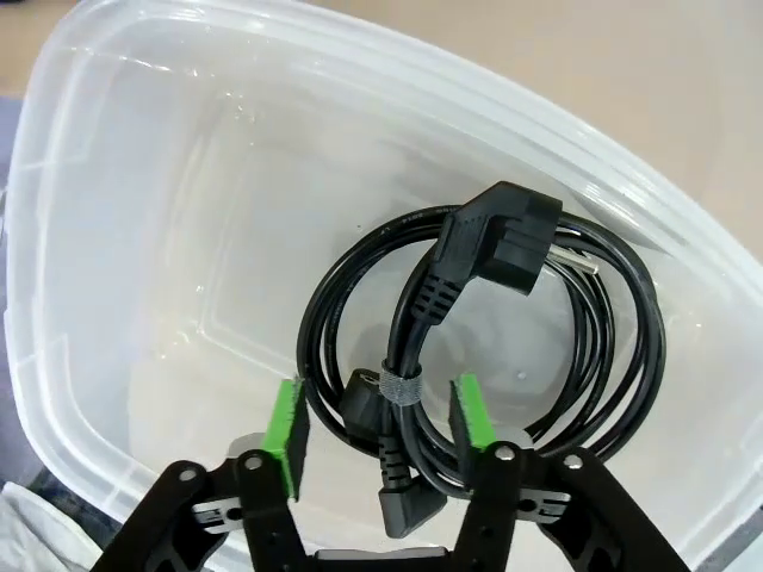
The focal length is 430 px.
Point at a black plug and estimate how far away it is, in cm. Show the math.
Location: (496, 238)
Edges: (438, 241), (536, 277)
Span in the image = sqrt((536 - 438)^2 + (277 - 241)^2) = 104 px
Physical span ≈ 3.9 cm
Distance from the camera = focal length * physical span / span in the image = 430 * 3.9 / 104 = 16.1 cm
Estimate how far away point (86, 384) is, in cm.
17.3
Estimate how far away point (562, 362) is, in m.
0.227
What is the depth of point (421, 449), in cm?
18.3
